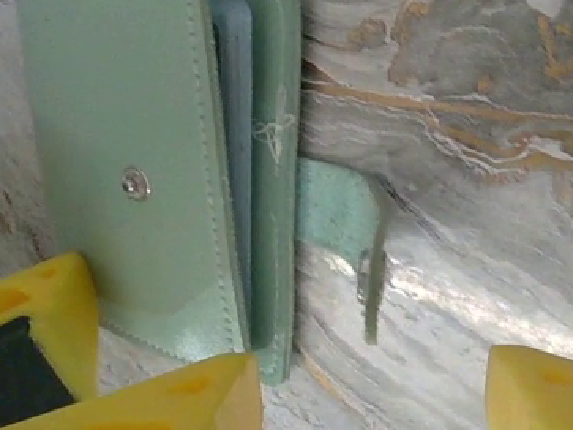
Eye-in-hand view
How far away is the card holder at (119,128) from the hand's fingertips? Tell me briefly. The separation between the fingertips and the card holder at (119,128) measures 92 mm.
